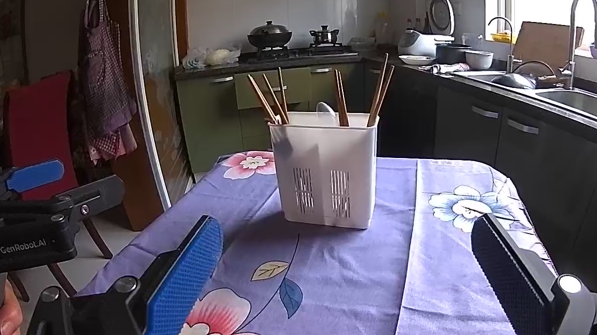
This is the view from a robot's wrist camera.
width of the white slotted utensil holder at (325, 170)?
0.141 meters
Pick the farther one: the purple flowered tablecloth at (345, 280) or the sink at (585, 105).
the sink
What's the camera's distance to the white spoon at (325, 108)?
0.453 meters
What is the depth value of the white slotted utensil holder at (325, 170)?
0.417 meters
